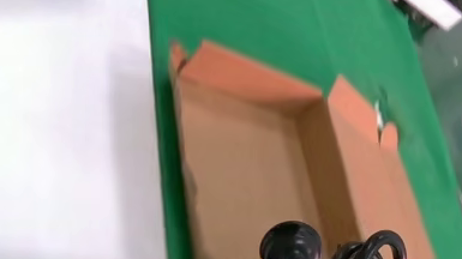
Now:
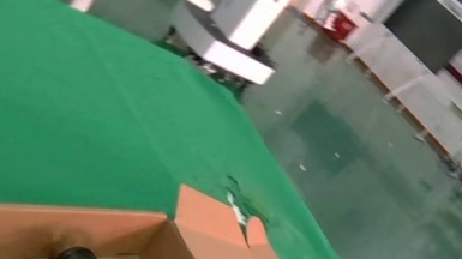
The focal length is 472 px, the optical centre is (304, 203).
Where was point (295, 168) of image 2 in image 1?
[458, 123]
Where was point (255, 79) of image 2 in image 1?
[441, 23]
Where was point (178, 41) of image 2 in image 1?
out of view
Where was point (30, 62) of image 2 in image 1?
out of view
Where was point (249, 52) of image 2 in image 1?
out of view
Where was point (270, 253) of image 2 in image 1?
[396, 158]
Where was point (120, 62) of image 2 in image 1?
out of view
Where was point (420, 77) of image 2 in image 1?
out of view
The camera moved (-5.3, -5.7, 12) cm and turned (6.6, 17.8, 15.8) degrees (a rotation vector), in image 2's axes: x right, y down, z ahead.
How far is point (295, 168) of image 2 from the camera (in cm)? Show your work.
Match in image 1: (458, 123)
Lens distortion: small
With the camera's turn undone = (458, 123) rotated by (-6.6, -17.8, -15.8) degrees = (288, 163)
Parallax in x = 288 - 295 = -7 px, too small to triangulate
Depth ~ 330.8 cm
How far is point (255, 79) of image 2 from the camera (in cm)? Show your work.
Match in image 1: (441, 23)
Lens distortion: small
With the camera's turn undone = (441, 23) rotated by (-6.6, -17.8, -15.8) degrees = (247, 77)
Parallax in x = 247 - 255 = -8 px, too small to triangulate
Depth ~ 311.5 cm
